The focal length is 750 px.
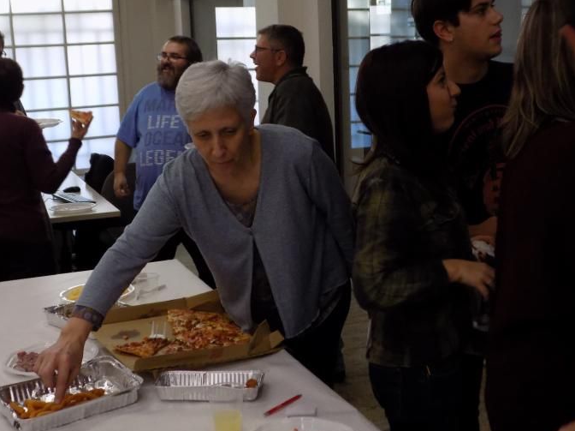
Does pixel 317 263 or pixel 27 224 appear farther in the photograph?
pixel 27 224

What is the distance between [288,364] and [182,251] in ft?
14.0

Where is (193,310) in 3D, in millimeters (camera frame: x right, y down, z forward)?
(-250, 253, 2010)

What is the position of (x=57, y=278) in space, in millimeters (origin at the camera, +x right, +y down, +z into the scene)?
(-768, 211, 2510)

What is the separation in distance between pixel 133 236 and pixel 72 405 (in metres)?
0.44

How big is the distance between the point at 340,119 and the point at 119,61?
3.41 m

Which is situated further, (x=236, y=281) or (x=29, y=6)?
(x=29, y=6)

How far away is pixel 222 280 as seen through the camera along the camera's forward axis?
1.89m

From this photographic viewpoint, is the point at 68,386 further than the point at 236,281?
No

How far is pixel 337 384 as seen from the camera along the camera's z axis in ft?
10.5

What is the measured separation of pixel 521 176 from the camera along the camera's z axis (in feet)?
3.98

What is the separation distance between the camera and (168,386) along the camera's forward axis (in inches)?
61.9

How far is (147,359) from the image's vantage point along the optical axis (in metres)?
1.61

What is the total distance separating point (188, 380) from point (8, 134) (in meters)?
1.45

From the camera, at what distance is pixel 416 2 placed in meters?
2.21

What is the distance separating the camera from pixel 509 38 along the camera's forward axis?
3055 millimetres

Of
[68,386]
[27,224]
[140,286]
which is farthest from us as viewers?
[27,224]

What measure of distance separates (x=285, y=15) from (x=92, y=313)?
314 cm

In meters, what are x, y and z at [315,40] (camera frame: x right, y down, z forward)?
(0.16, -1.02, 4.37)

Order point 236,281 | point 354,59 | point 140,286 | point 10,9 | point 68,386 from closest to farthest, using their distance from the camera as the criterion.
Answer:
point 68,386 < point 236,281 < point 140,286 < point 354,59 < point 10,9

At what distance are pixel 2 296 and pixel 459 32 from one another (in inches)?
62.6

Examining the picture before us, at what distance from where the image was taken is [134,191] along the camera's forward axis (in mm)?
4166

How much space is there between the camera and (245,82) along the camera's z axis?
1759mm
